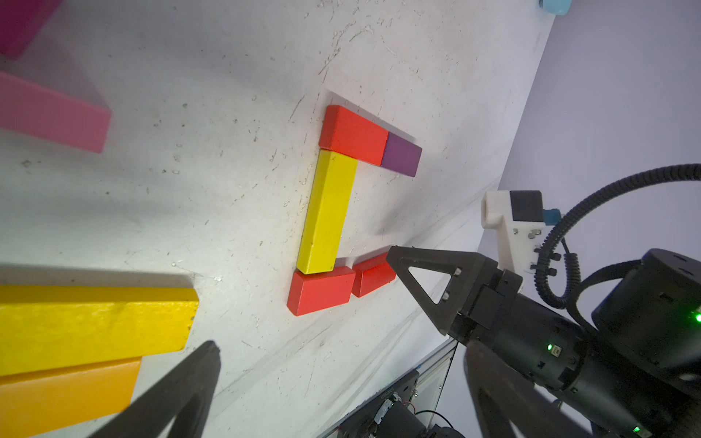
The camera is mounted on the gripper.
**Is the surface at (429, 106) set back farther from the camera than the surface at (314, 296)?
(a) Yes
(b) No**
(a)

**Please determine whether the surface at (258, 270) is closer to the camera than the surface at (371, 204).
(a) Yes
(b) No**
(a)

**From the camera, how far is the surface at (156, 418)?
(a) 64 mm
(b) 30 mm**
(a)

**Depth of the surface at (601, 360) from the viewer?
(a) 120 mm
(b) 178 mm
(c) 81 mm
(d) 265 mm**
(b)

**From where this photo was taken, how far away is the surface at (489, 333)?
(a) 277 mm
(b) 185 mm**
(b)

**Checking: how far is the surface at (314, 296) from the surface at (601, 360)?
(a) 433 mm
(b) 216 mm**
(b)

